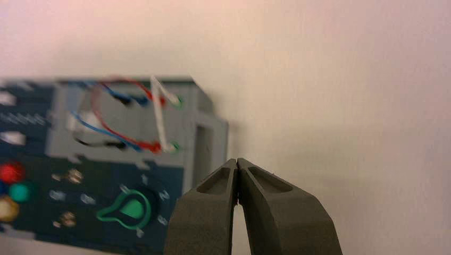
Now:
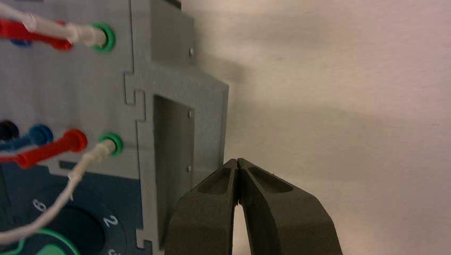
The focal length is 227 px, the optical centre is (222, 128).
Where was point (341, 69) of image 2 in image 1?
[278, 115]
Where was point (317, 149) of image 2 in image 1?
[272, 162]
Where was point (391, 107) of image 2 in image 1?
[309, 134]
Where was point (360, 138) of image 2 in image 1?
[296, 154]
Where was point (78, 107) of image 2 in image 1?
[143, 126]
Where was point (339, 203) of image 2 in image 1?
hidden
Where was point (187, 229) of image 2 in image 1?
on the gripper
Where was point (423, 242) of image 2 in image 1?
[354, 228]
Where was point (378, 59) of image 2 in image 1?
[296, 109]
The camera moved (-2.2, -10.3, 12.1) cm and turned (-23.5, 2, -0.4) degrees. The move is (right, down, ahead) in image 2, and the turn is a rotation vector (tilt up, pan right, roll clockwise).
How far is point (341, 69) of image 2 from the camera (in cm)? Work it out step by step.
Match in image 1: (278, 115)
Lens distortion: small
Without the rotation = (278, 115) rotated by (23.5, -2, 0.4) degrees = (276, 14)
Disparity in x = 276 - 341 = -65 px
Pixels from centre = 276 - 222 = 54 px
Depth = (focal length * move right - pixels from centre * move ahead) / disparity = (227 * (-2.2) - 54 * 12.1) / (-65) = (-499.4 - 653.4) / (-65) = -1152.8 / (-65) = 17.7 cm
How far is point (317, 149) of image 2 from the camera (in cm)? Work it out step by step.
Match in image 1: (272, 162)
Lens distortion: small
Without the rotation = (272, 162) rotated by (23.5, -2, 0.4) degrees = (265, 68)
Disparity in y = 68 - 149 = -81 px
Pixels from centre = 68 - 128 = -60 px
Depth = (focal length * move down - pixels from centre * move ahead) / disparity = (227 * (-10.3) - (-60) * 12.1) / (-81) = (-2338.1 - (-726)) / (-81) = -1612.1 / (-81) = 19.9 cm
